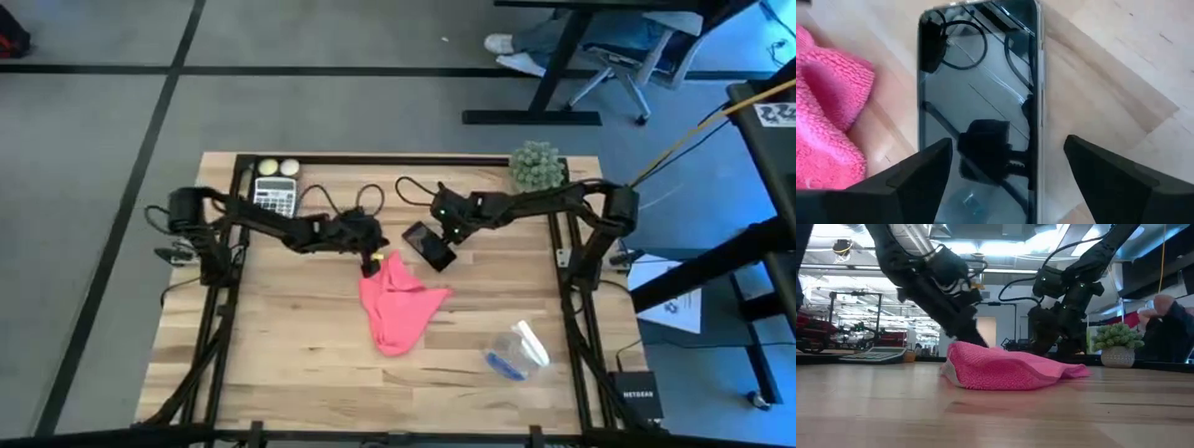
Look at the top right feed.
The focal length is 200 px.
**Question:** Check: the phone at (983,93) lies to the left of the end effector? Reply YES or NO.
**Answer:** YES

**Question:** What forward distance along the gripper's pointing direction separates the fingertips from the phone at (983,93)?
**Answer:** Roughly 0.9 cm.

